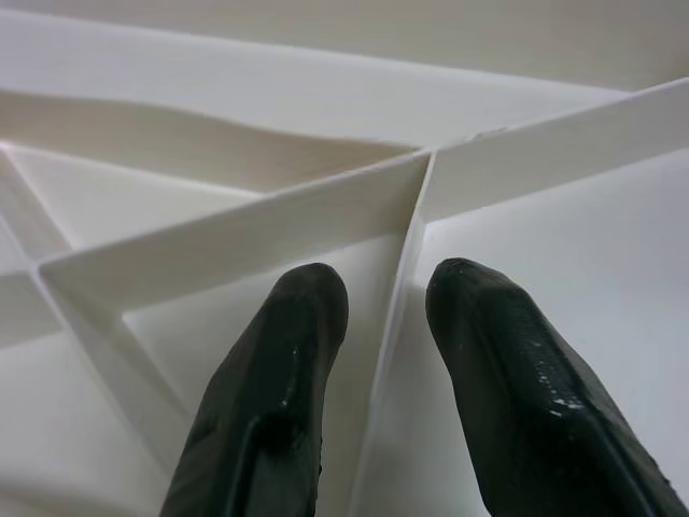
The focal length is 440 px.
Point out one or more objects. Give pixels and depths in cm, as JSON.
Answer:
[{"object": "thin rib", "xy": [268, 214], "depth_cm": 11.8}]

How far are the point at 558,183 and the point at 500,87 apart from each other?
1.37 inches

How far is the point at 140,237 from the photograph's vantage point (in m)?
0.124

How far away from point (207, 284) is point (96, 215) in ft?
0.139

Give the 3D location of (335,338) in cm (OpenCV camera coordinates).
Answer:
(-0.2, 1.7, 8.8)

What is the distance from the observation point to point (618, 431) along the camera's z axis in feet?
0.184

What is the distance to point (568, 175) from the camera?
0.133m

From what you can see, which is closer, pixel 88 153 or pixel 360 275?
pixel 360 275

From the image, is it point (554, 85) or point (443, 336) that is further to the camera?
point (554, 85)

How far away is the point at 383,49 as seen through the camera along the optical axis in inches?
5.89

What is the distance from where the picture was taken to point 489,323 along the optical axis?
0.227 ft

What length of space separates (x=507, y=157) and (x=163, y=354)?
113 millimetres

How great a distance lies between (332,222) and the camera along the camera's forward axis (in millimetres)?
121

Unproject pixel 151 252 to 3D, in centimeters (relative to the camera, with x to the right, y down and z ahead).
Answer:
(-5.5, -0.1, 12.4)

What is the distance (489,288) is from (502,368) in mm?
16

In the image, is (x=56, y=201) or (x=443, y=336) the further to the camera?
(x=56, y=201)

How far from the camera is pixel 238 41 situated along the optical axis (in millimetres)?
160

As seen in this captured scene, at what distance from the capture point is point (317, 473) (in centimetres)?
6.9
